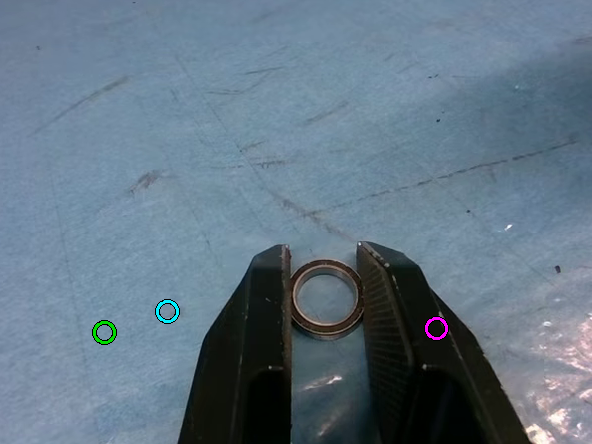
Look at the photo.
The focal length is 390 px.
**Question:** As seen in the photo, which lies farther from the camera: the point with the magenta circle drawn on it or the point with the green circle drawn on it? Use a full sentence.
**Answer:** Given the point with the magenta circle drawn on it and the point with the green circle drawn on it, the farther one from the lens is the point with the green circle drawn on it.

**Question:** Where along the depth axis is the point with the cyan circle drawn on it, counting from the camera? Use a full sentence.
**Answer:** The depth at the point with the cyan circle drawn on it is 3.9 inches.

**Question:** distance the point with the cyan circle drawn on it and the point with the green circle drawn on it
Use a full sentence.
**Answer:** In the real scene, the point with the cyan circle drawn on it and the point with the green circle drawn on it are separated by 0.7 inches, point to point.

